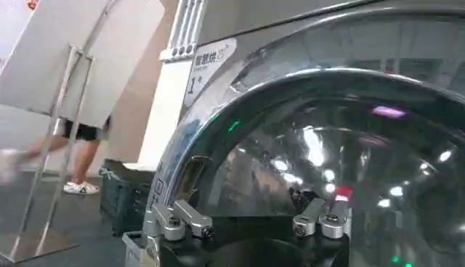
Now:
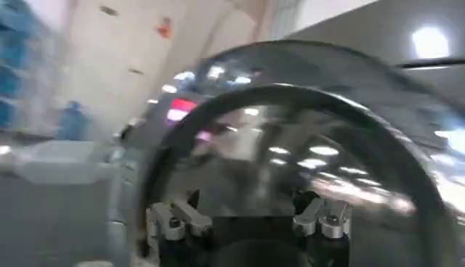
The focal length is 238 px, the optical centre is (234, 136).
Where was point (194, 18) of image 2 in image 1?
out of view
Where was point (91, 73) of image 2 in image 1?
out of view
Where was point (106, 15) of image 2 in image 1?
out of view
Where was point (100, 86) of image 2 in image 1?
out of view
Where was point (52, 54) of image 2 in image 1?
out of view
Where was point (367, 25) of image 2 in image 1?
out of view
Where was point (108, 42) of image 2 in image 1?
out of view
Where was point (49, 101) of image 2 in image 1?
out of view
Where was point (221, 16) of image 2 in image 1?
out of view
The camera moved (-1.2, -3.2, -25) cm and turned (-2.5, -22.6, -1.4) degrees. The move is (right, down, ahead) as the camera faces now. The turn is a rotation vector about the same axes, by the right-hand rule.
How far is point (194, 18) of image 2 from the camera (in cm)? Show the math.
Same point in image 1: out of view, so can't triangulate
Depth by eye ≈ 150.3 cm
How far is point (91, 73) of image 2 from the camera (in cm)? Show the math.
Same point in image 1: out of view, so can't triangulate
Depth by eye ≈ 292.7 cm
